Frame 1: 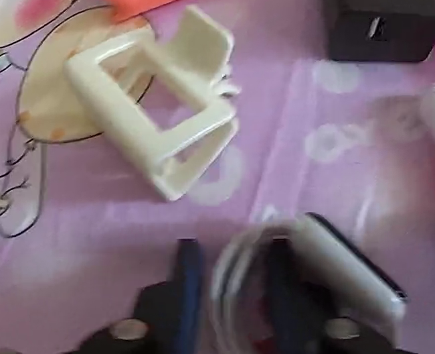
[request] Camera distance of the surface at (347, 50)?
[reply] About 0.142 meters
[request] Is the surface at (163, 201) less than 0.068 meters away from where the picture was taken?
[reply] Nope
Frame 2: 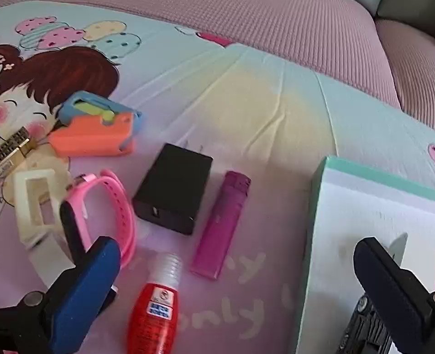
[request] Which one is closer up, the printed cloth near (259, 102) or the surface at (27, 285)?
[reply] The surface at (27, 285)
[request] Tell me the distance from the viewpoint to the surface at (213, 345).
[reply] About 0.149 meters
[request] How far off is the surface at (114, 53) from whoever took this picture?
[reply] About 0.277 meters
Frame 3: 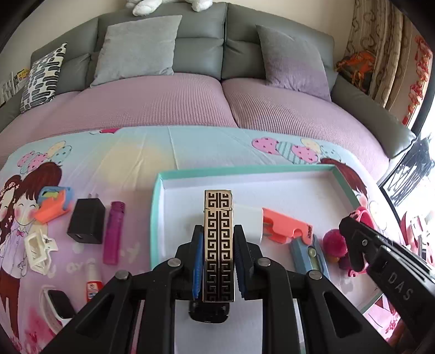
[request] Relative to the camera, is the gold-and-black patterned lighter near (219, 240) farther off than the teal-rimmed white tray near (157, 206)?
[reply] Nope
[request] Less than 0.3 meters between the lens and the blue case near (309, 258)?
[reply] Yep
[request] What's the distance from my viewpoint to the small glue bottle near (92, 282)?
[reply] About 0.114 meters
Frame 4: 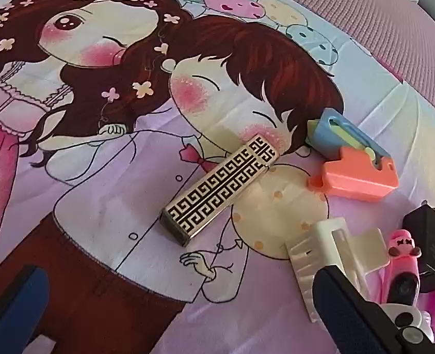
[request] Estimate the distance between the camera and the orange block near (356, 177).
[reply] About 0.187 meters
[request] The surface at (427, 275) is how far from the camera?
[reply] About 0.175 meters
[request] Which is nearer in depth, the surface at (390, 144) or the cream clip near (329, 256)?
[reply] The cream clip near (329, 256)
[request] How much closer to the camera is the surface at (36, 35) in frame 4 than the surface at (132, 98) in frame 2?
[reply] 0.060 meters
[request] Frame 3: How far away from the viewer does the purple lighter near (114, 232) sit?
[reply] About 0.163 meters
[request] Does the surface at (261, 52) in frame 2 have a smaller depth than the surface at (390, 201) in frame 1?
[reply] Nope
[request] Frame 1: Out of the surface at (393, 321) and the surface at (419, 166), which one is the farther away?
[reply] The surface at (419, 166)
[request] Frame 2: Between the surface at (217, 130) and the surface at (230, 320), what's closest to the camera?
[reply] The surface at (230, 320)
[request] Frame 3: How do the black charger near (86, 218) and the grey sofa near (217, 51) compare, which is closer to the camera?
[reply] The black charger
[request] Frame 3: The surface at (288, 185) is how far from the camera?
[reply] About 0.244 meters
